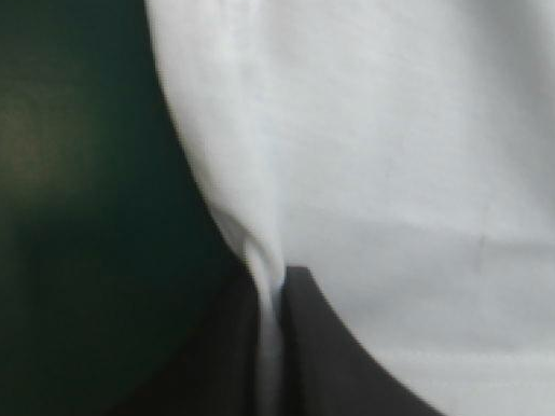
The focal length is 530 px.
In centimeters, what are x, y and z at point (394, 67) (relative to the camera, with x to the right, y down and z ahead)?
(2.6, -3.1, 11.4)

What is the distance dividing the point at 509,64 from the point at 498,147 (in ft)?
0.061

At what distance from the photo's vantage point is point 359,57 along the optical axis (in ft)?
0.370

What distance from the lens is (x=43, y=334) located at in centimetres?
12.2

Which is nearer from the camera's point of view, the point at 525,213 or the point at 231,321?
the point at 231,321

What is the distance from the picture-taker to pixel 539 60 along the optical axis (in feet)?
0.381

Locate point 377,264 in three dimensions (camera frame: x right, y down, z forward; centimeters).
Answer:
(2.3, 1.3, 12.4)

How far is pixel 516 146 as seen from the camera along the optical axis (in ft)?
0.399

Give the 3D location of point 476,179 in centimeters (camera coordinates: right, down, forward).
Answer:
(4.5, -0.7, 12.3)

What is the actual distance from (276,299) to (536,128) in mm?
69

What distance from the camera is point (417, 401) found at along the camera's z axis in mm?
72

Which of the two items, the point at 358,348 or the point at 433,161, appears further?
the point at 433,161

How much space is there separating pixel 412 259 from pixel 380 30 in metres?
0.052

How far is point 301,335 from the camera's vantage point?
0.290 ft

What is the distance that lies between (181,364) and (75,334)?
0.053m

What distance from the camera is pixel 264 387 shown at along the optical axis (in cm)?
11.0

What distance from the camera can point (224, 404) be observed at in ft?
0.226

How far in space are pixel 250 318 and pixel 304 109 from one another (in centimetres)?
4.6

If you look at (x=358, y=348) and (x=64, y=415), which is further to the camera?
(x=64, y=415)

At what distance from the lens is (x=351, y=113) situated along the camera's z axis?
11.5cm

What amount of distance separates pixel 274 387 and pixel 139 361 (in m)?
0.035
